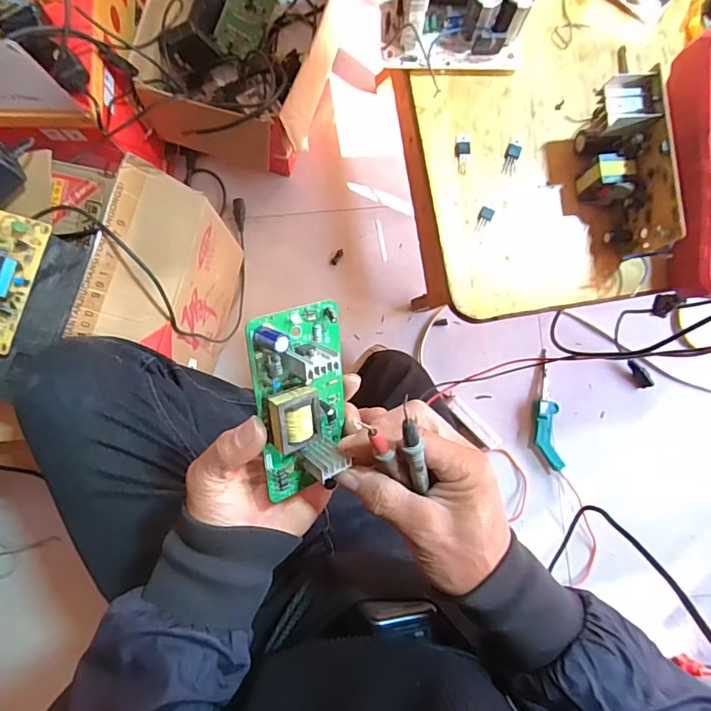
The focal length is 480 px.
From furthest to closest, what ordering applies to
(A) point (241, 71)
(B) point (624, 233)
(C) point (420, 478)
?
1. (A) point (241, 71)
2. (B) point (624, 233)
3. (C) point (420, 478)

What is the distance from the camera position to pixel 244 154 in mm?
912

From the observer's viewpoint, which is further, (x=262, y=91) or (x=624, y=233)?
(x=262, y=91)

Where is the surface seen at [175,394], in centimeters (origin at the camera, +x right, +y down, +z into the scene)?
(-20.0, 4.4, 53.0)

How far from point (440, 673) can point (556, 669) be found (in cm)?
7.2

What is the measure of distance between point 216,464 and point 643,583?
0.92 m

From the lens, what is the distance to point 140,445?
0.46 m

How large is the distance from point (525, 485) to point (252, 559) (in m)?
0.68

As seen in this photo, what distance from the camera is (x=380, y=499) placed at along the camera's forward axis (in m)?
0.30

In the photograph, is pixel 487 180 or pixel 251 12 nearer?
pixel 487 180

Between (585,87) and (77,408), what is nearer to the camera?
(585,87)

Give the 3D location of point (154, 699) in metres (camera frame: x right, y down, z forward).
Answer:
(-0.116, 0.199, 0.273)

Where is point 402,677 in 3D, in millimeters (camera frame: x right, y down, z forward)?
(28, 193, 283)

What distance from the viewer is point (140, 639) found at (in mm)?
290

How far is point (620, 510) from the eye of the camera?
35.66 inches

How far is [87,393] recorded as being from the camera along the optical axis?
45.0cm

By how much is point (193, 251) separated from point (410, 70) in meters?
0.38

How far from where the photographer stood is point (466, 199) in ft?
1.22

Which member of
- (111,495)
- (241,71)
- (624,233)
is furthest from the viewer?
(241,71)

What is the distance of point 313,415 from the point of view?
0.29 meters

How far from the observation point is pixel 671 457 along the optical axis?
92.2 cm

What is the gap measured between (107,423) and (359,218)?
625 millimetres

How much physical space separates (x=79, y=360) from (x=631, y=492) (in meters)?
0.95
